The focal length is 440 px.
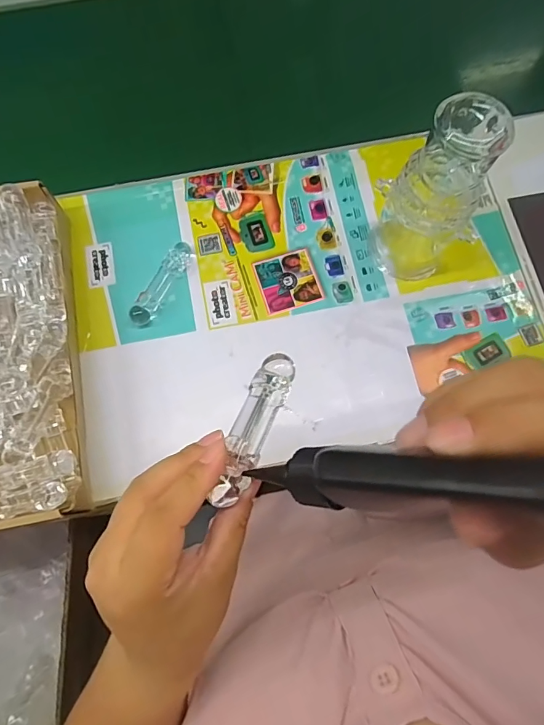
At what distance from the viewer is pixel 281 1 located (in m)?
0.619

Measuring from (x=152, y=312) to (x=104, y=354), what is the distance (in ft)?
0.206

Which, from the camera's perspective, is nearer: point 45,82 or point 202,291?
point 202,291

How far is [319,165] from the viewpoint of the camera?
492mm

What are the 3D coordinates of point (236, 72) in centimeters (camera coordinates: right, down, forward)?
(-5.2, -42.4, 64.1)

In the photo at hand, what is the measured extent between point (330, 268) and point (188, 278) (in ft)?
0.493

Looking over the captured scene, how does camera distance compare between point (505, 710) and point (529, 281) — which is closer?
point (505, 710)

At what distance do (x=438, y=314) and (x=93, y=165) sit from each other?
52.1cm

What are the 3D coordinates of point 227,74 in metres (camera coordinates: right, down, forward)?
(-0.065, -0.419, 0.638)

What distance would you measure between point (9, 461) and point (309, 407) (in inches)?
10.64

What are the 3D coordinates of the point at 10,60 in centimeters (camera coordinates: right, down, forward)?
(-32.8, -37.9, 55.0)

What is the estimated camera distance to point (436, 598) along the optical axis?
0.254 metres

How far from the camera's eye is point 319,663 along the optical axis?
0.250m

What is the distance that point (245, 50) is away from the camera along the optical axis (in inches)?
24.81

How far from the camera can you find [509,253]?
465 millimetres

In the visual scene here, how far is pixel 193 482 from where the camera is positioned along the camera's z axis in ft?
0.670

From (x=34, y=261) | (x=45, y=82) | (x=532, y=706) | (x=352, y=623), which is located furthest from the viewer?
(x=45, y=82)

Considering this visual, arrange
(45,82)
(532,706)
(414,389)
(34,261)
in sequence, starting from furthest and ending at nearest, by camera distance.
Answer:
(45,82) → (414,389) → (34,261) → (532,706)

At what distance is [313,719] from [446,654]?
7.6 centimetres

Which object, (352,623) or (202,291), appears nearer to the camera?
(352,623)

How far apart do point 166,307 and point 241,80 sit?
0.413 m

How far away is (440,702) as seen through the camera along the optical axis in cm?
21.4

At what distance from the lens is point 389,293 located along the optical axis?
0.455m
